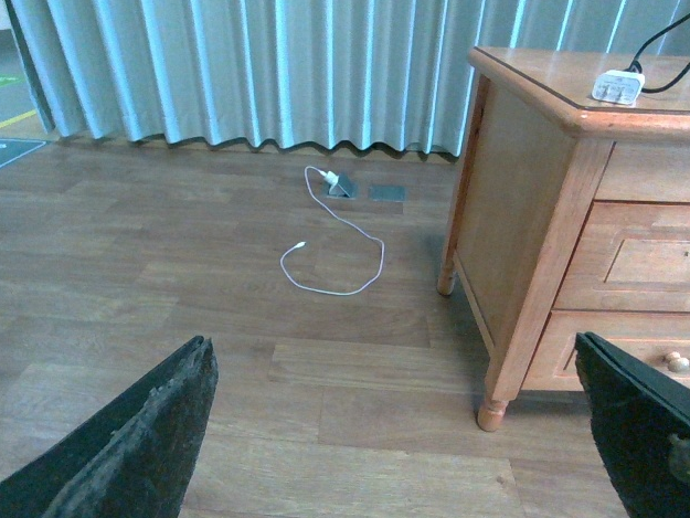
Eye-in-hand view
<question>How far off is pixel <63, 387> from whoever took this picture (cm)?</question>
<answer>76.8 cm</answer>
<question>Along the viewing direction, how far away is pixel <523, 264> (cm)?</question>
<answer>54.1 cm</answer>
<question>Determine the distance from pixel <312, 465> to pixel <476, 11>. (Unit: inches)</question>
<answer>60.5 in</answer>
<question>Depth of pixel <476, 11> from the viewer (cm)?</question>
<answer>152.1 cm</answer>
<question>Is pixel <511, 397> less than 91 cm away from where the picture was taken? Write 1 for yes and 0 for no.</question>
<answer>1</answer>
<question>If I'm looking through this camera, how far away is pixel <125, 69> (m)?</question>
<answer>1.653 m</answer>
